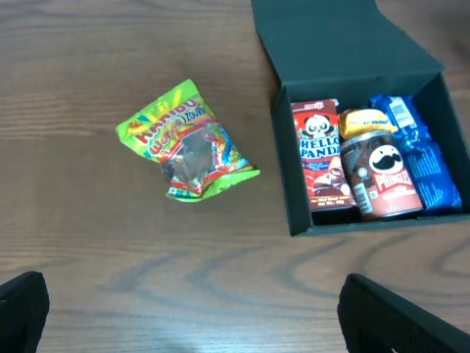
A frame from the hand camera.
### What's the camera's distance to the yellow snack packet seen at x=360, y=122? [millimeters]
398 mm.

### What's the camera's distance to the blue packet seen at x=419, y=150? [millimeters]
389 mm.

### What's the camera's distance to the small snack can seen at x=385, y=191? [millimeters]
361 mm.

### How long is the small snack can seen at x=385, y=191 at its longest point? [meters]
0.100 m.

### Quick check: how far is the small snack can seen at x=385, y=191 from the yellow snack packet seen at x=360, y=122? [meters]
0.094 m.

